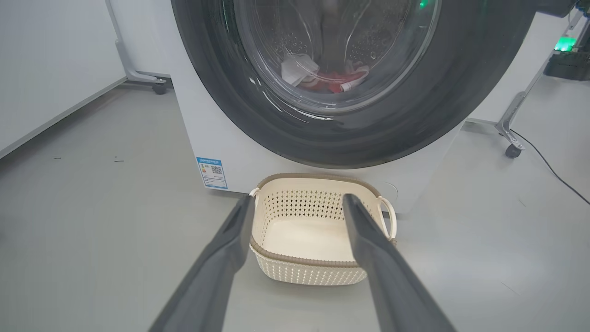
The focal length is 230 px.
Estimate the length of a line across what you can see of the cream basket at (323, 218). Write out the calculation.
Real size ≈ 22.1 cm
Opposite edges: (323, 175), (323, 285)
Size in the image = 285 − 175 = 110 px
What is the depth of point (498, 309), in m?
0.438
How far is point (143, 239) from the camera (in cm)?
51.8
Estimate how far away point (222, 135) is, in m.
0.487
